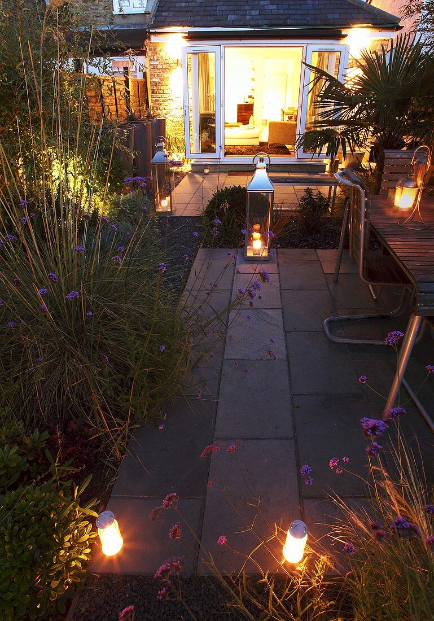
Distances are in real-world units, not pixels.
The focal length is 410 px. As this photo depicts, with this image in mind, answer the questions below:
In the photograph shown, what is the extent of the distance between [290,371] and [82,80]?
2121 millimetres

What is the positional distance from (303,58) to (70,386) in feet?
27.6

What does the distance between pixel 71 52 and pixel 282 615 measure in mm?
3837

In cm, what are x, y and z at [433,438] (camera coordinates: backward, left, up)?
(-206, -109, -64)

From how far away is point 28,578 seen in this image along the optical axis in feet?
4.24

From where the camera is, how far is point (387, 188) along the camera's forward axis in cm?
371

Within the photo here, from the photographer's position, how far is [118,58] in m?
8.41

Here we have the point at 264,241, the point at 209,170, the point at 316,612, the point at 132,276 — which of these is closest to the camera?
the point at 316,612

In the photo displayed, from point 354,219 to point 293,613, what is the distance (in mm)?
2405

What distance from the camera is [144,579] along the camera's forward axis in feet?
4.95

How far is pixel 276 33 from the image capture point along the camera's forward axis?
788 cm

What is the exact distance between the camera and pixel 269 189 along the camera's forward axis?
12.7 feet

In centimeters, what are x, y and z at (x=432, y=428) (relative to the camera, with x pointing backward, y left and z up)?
(-208, -109, -60)

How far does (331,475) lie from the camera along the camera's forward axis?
1888mm

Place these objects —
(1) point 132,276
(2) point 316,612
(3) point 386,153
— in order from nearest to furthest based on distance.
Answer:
(2) point 316,612 < (1) point 132,276 < (3) point 386,153

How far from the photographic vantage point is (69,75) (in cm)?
338

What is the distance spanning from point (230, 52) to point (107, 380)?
11683mm

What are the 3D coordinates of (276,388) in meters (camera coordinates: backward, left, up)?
(-2.46, -0.36, -0.46)

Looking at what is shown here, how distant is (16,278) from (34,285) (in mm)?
121

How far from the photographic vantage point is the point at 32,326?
85.0 inches

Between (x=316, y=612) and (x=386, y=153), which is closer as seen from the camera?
(x=316, y=612)

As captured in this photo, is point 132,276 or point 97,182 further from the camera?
point 97,182

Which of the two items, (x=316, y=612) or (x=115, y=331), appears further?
(x=115, y=331)
